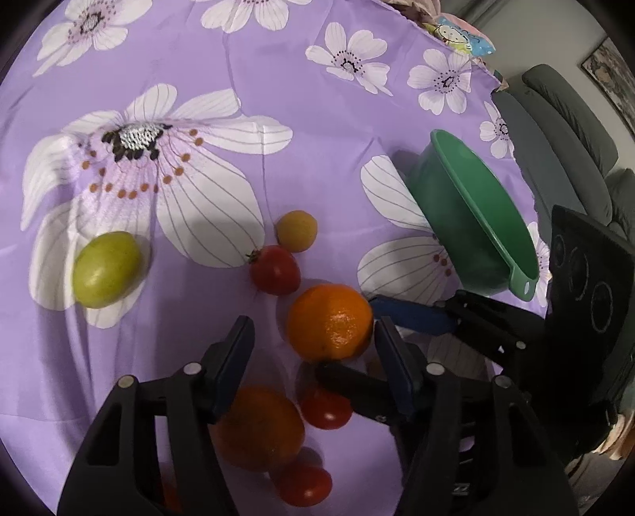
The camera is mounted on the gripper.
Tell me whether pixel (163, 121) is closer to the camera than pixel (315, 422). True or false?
False
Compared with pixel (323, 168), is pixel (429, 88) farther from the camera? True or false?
True
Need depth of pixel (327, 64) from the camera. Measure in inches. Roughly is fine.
16 in
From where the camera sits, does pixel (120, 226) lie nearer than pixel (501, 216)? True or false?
True
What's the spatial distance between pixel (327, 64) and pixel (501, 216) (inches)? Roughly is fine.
18 in
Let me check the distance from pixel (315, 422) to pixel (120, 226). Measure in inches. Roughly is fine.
6 in
